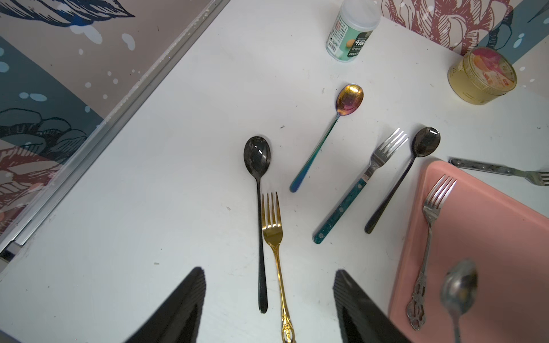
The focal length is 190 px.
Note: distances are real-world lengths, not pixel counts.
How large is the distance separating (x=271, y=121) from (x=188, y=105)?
13.4 cm

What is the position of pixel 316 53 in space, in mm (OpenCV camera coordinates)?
(88, -207, 372)

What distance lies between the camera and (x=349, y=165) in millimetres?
307

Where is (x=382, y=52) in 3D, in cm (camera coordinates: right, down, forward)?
(22.9, -22.2, 39.5)

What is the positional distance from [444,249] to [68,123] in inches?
22.62

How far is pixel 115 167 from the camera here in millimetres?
262

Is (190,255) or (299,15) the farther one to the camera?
(299,15)

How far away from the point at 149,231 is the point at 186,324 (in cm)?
20.7

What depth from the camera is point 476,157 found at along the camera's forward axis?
344 millimetres

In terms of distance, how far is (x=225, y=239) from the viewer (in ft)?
0.826

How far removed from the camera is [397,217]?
29.0 cm

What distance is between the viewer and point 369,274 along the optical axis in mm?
260

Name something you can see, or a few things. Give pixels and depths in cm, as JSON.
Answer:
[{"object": "held spoon", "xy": [458, 285], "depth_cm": 18.0}, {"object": "tin", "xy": [483, 77], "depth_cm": 35.2}, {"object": "teal-handled fork", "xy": [346, 203], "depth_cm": 27.8}, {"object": "small jar", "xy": [350, 32], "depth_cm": 32.0}, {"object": "black spoon", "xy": [257, 154], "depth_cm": 27.2}, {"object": "gold fork", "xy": [271, 232], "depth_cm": 25.9}]

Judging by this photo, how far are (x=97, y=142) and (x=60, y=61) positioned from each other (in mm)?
116

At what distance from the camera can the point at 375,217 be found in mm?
284

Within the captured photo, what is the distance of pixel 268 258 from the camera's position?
0.251 metres

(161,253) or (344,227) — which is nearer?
(161,253)

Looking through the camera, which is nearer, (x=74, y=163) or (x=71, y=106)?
(x=71, y=106)
